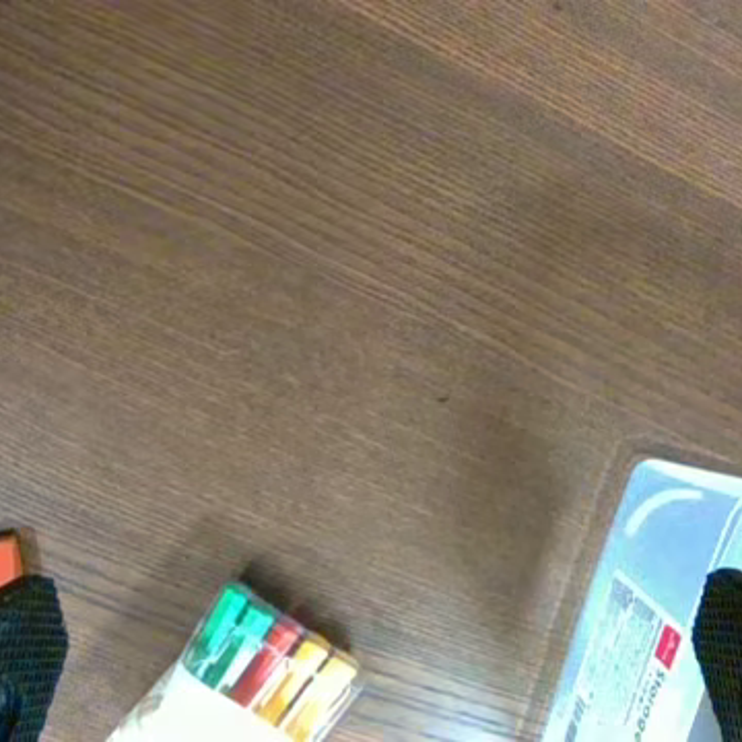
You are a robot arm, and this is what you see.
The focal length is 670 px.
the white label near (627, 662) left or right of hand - Right
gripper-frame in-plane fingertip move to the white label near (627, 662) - Right: 3.5 inches and down: 5.0 inches
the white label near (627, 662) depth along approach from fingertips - 3.9 inches
